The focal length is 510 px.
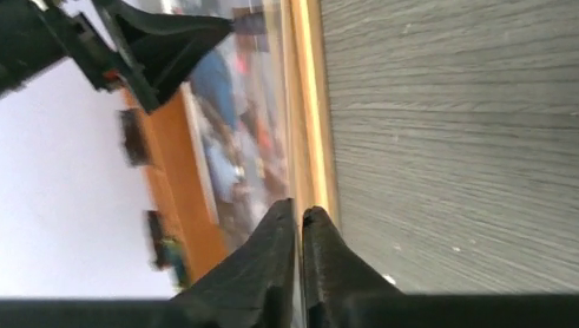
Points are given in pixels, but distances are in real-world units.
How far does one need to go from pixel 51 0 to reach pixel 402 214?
0.693 ft

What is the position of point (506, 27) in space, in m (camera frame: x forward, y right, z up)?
(0.143, 0.062, 0.039)

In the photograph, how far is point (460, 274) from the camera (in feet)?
0.647

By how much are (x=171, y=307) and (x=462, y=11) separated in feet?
0.477

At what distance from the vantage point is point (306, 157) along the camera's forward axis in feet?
0.936

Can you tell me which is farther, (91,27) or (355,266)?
(91,27)

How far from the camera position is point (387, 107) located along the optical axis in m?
0.213

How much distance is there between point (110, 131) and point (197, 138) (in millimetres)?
289

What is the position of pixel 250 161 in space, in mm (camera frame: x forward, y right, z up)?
(418, -31, 3)

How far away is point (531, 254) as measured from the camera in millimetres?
159

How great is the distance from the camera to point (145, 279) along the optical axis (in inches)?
35.01

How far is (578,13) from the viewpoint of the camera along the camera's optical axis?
12.1 centimetres

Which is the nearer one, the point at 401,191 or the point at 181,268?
the point at 401,191

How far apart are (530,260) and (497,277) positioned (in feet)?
0.065

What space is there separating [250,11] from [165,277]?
682 millimetres

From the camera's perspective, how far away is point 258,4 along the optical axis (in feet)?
0.979

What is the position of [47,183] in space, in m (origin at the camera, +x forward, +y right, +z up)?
(0.804, -0.375, -0.030)

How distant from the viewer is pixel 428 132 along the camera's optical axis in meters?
0.191

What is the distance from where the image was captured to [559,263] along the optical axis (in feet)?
0.489

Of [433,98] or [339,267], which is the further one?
[433,98]

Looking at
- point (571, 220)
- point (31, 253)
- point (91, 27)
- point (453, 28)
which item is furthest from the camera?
point (31, 253)

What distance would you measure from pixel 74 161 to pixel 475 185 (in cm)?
75.5

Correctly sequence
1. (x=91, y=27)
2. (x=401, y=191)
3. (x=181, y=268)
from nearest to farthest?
(x=401, y=191)
(x=91, y=27)
(x=181, y=268)
